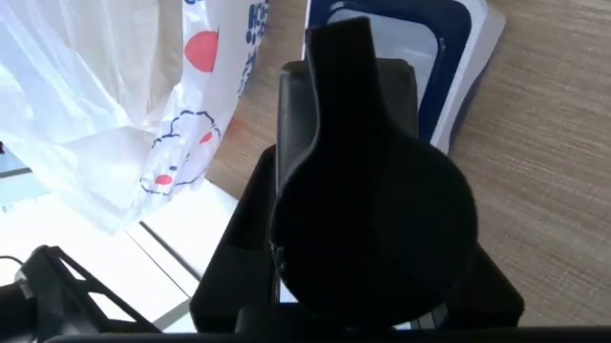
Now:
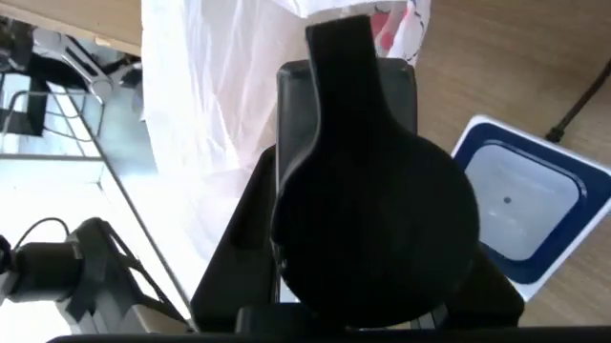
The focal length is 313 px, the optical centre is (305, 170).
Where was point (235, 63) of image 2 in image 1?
[75, 0]
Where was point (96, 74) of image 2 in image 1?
hidden
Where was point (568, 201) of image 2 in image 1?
[431, 55]
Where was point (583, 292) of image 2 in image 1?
[493, 168]
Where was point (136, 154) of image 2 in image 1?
hidden
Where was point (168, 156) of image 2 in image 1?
[15, 128]
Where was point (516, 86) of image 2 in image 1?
out of view
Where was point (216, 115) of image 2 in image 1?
[78, 70]
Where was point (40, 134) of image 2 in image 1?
[1, 150]
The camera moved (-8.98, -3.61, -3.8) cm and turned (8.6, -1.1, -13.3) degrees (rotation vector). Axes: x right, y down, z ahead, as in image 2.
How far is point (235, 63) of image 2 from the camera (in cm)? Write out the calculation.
In image 1: (75, 0)
Lens distortion: small
With the camera's turn undone = (75, 0) rotated by (-8.6, 1.1, 13.3) degrees = (137, 16)
Disparity in x = 137 − 235 = -98 px
Pixels from centre = 137 − 305 = -168 px
Depth = (focal length × move right − pixels from centre × move ahead) ÷ disparity = (313 × (-8.98) − (-168) × (-3.8)) ÷ (-98) = (-2810.74 − 638.4) ÷ (-98) = -3449.14 ÷ (-98) = 35.2 cm
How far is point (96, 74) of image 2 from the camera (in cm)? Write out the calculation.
In image 1: hidden, so can't triangulate
Estimated depth ≈ 158.7 cm
